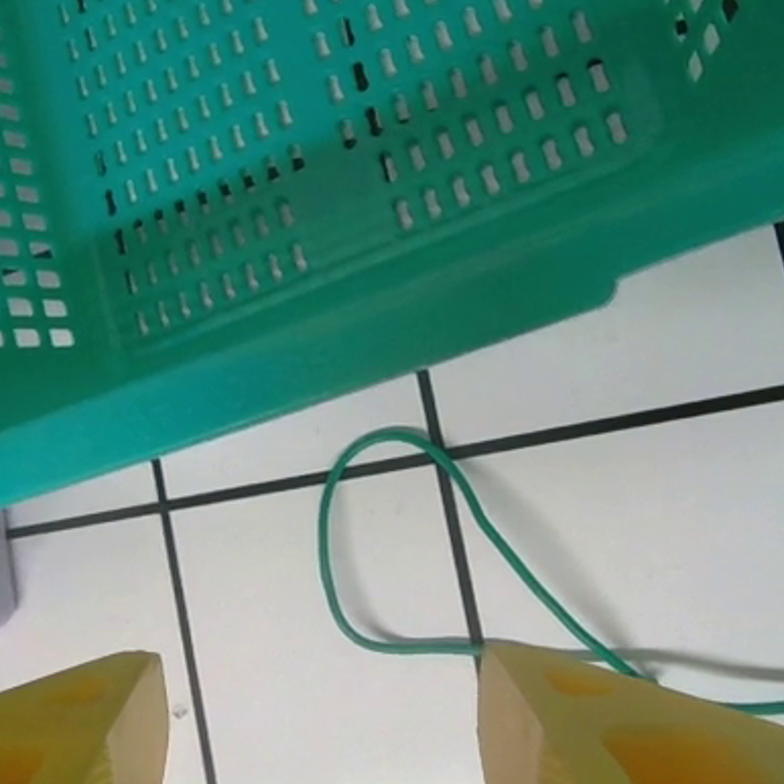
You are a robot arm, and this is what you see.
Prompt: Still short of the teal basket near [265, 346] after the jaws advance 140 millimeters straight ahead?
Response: no

